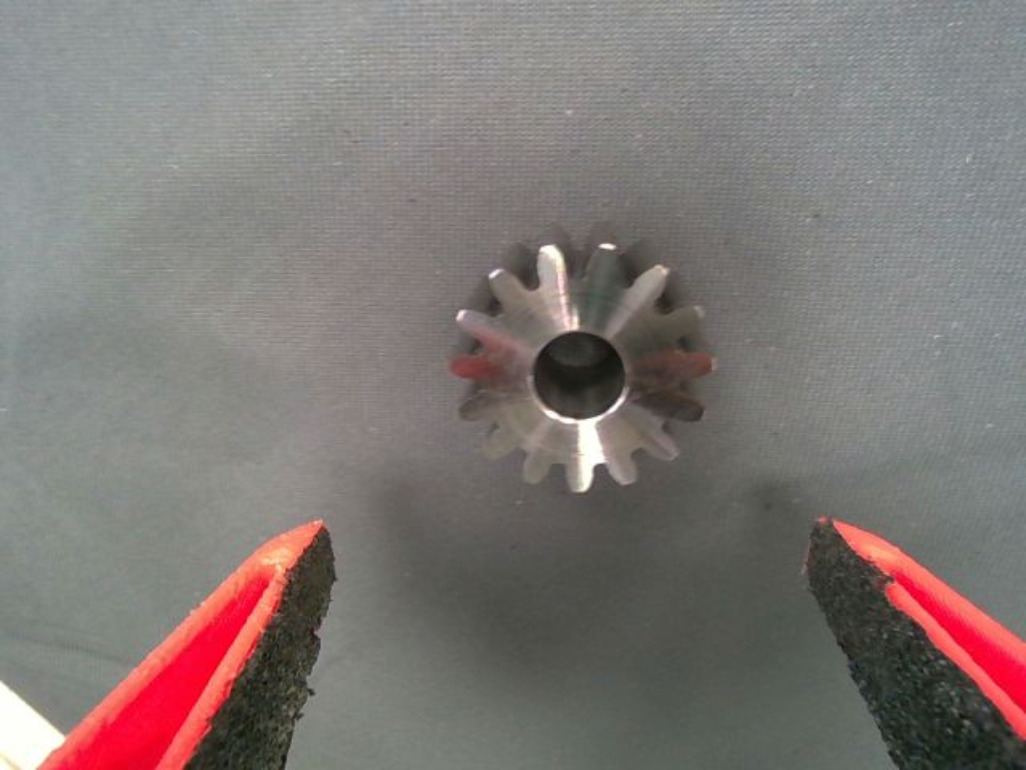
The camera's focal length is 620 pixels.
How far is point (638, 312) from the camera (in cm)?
9.4
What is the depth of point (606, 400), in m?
0.103
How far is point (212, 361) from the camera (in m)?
0.131
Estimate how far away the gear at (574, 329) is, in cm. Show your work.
True span ≈ 3.7 cm
Edge pixels: (556, 246), (604, 463)
Span in pixels = √((604 − 556)² + (463 − 246)²) = 222 px
Distance from the camera = focal length × true span ÷ span in pixels = 620 × 3.7 ÷ 222 = 10.3 cm
